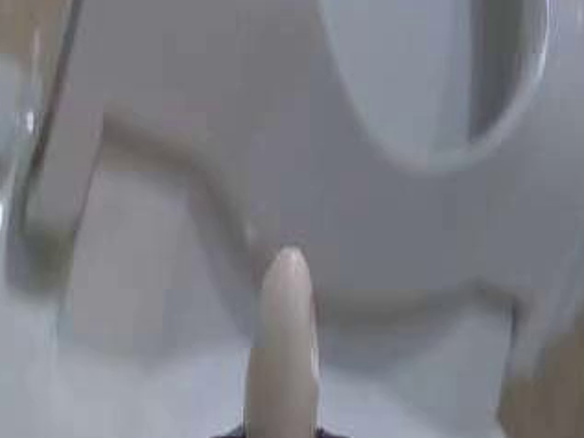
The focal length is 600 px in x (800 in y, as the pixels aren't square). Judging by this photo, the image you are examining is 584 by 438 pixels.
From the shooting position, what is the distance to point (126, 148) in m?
0.300

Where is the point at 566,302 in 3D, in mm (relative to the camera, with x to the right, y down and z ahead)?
(202, 47, 456)

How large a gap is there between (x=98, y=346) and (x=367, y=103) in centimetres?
23.0

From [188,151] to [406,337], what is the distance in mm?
185

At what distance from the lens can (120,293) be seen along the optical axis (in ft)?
0.994

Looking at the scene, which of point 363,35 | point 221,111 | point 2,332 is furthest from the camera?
point 363,35

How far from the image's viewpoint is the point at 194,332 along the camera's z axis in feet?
1.088

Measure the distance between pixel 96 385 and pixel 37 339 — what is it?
0.033m

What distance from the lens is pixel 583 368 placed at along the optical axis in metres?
0.744

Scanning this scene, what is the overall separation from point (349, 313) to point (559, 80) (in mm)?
197

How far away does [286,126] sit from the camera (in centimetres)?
32.7

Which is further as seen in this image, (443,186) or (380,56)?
(380,56)

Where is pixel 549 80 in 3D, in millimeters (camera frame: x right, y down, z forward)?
(176, -71, 429)

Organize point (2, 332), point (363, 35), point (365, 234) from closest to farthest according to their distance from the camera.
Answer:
point (2, 332) → point (365, 234) → point (363, 35)

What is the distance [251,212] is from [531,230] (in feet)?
0.718

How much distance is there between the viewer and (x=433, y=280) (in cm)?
40.1

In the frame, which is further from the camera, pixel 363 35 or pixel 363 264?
pixel 363 35

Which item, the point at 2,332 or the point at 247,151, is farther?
the point at 247,151

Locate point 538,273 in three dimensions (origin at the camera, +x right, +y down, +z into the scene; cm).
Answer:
(17.8, 3.0, 44.7)

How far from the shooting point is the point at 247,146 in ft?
1.056

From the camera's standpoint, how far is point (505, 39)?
17.96 inches

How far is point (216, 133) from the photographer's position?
1.032 feet

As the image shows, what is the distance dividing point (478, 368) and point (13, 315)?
1.034 feet
